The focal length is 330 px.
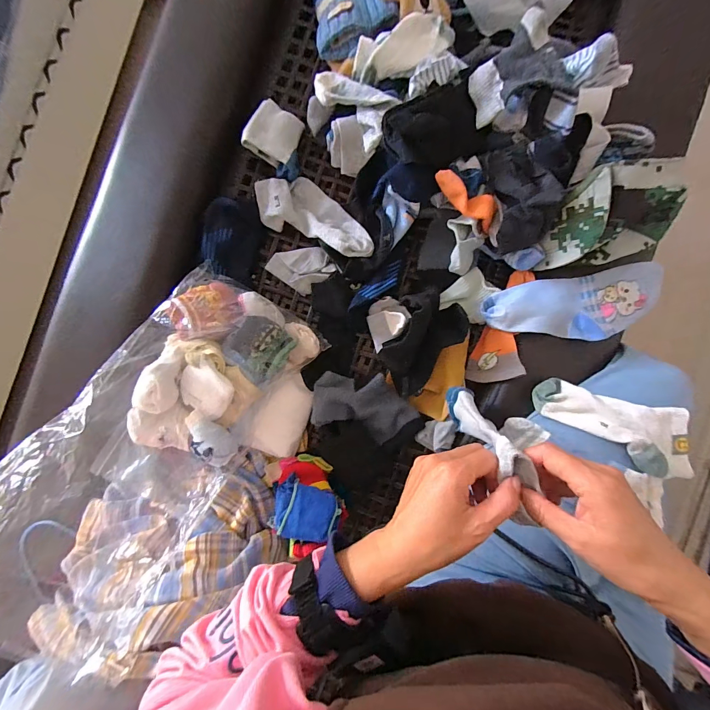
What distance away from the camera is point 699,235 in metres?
0.99

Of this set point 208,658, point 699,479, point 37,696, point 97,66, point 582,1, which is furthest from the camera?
point 97,66

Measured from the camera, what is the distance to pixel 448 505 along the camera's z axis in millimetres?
241

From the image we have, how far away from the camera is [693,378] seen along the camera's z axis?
931 mm

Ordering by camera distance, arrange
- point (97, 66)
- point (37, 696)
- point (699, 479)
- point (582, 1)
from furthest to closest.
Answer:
point (97, 66) → point (699, 479) → point (582, 1) → point (37, 696)

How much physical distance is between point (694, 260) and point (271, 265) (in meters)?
1.28

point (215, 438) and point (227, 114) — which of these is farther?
point (227, 114)

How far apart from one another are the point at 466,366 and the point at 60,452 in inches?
19.21

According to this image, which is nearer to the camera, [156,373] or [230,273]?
[156,373]

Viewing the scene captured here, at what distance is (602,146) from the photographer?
37.0cm

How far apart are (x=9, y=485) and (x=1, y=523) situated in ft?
0.12

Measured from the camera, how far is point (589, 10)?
47.9 centimetres

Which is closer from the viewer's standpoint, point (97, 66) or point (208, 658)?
point (208, 658)

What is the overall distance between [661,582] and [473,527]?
0.363 feet

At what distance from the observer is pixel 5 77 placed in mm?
754

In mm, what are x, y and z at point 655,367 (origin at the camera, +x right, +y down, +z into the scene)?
(369, 15, 406)

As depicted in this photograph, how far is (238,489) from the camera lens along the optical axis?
0.49 m

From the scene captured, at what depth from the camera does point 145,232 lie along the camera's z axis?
19.21 inches

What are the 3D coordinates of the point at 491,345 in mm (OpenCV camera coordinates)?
(191, -13, 463)

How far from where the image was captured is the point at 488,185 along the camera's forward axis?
1.419 ft

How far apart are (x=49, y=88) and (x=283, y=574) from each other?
1.26 metres

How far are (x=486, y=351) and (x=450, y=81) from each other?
34.5cm

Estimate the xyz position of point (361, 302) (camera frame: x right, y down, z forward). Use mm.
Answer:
(9, -76, 477)
